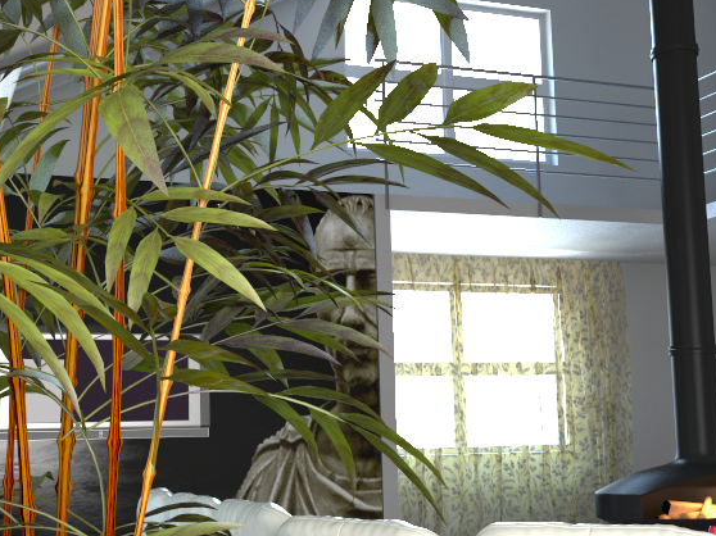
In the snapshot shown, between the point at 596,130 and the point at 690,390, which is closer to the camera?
the point at 690,390

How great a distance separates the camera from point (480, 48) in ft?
34.1

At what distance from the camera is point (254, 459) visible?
282 inches

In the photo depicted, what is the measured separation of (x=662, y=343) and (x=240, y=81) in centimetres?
950

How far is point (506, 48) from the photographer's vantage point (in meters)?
10.5

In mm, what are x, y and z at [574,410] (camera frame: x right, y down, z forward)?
(2993, 1984, 15768)

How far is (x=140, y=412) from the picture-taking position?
6.89m

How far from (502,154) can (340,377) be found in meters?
3.62

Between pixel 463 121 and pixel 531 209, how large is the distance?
7204 millimetres

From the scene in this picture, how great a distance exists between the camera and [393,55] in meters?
1.49

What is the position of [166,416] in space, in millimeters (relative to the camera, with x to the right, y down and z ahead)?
(-1180, 912, 6944)

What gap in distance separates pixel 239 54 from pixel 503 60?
982 centimetres

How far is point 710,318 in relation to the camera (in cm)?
599

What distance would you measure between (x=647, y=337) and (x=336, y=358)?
13.4 feet

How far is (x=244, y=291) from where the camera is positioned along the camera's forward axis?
112 cm

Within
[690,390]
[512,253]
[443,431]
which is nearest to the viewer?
[690,390]

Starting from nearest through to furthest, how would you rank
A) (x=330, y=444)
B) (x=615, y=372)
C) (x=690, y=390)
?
(x=690, y=390) → (x=330, y=444) → (x=615, y=372)

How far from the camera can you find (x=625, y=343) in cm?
1658

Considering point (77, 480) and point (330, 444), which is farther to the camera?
point (330, 444)

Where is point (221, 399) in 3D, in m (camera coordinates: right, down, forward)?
(-0.86, 0.83, 7.14)

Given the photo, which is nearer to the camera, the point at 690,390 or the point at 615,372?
the point at 690,390

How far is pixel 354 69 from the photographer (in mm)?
9854

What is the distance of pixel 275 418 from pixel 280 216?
6.07 meters
